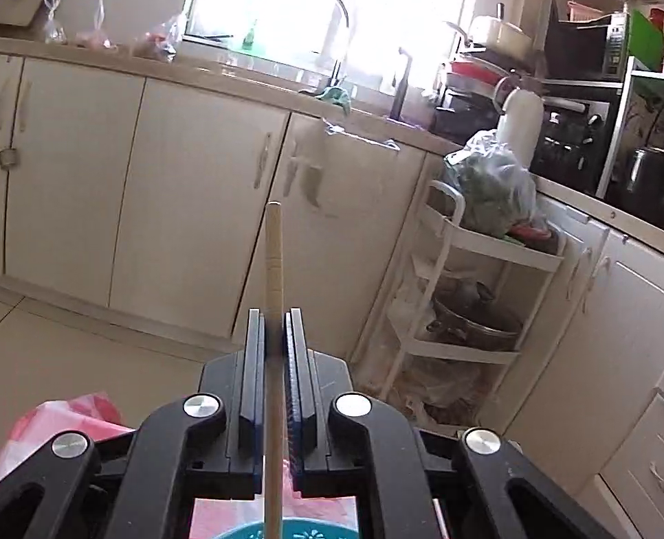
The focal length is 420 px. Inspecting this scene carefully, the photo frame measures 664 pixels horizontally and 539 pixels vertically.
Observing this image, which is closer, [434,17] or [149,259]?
[149,259]

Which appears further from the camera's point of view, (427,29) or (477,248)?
(427,29)

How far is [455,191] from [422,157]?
0.668 ft

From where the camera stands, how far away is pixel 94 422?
365 millimetres

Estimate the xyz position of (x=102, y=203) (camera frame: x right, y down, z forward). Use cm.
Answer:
(-59.3, -16.2, 97.7)

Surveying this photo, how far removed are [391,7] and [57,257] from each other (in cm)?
150.6

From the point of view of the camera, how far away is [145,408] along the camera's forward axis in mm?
932

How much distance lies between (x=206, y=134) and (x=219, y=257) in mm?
322

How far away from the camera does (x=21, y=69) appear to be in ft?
2.57

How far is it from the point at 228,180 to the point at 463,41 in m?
1.03

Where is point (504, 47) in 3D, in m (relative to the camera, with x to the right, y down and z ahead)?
(0.629, -0.734, 1.232)

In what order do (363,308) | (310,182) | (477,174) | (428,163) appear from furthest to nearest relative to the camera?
(363,308)
(428,163)
(310,182)
(477,174)

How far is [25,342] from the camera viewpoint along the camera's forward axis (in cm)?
92.1

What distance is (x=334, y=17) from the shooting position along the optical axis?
4.646ft

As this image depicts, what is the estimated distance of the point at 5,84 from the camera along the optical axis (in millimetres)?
786

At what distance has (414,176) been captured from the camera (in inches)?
42.41

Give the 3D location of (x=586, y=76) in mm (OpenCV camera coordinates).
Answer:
(911, -614, 1158)

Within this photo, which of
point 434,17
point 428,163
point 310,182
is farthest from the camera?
point 434,17

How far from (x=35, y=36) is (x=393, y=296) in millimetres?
1446

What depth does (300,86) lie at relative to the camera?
4.748 feet

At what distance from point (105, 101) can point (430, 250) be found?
2.868 ft

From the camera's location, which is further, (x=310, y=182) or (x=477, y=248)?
(x=310, y=182)

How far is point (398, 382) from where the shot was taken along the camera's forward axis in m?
1.08
